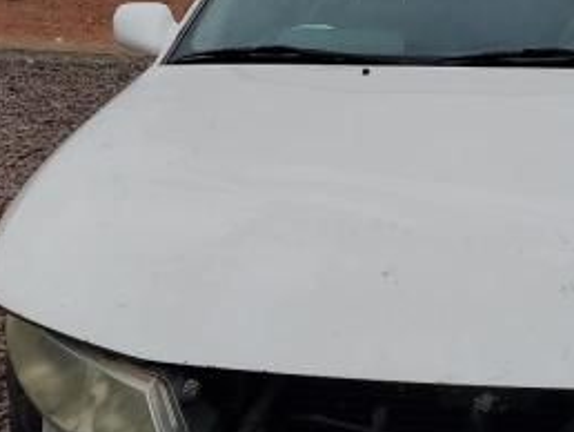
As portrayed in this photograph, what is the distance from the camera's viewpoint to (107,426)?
168 cm

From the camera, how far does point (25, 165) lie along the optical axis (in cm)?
648

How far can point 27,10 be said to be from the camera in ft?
59.0

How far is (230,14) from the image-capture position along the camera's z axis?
3051mm

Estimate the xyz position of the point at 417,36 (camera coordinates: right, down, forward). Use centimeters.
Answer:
(31, -42, 281)

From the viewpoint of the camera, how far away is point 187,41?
3008 mm

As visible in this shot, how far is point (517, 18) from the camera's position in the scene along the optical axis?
2814 mm

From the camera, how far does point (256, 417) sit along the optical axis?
5.55 ft

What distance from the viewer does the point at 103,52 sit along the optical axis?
43.2ft

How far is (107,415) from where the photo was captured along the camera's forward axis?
5.52ft

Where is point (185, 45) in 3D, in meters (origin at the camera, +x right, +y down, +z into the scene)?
(-0.24, -0.41, 2.99)

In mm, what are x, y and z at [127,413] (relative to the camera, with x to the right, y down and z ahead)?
(-218, 273, 1664)
